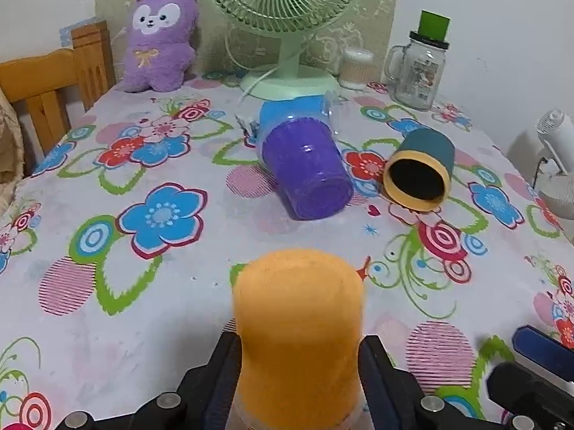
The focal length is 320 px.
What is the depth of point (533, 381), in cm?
9.5
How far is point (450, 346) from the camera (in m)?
0.210
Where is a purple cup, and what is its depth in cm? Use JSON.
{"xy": [300, 153], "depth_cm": 25.4}
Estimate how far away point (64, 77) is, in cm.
45.3
